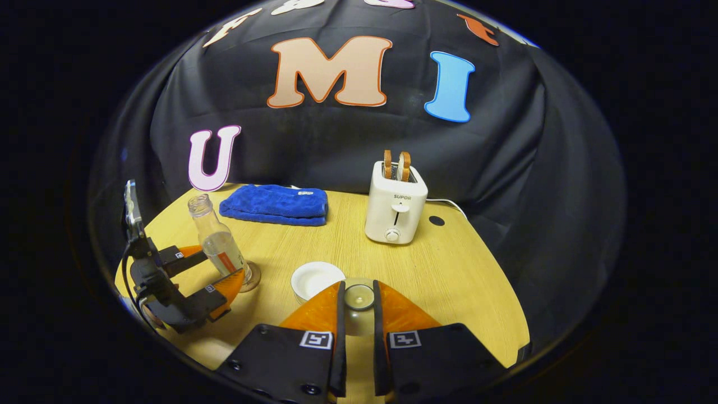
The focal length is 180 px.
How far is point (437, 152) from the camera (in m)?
0.534
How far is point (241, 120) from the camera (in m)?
0.485
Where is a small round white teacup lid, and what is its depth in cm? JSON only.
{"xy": [317, 274], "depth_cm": 27.5}
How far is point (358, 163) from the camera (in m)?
0.597
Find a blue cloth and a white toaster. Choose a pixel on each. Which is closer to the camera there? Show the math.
Blue cloth: at (267, 203), depth ≈ 48.4 cm
White toaster: at (397, 197), depth ≈ 35.9 cm
Comparison: 35.9 < 48.4
Closer to the camera: white toaster
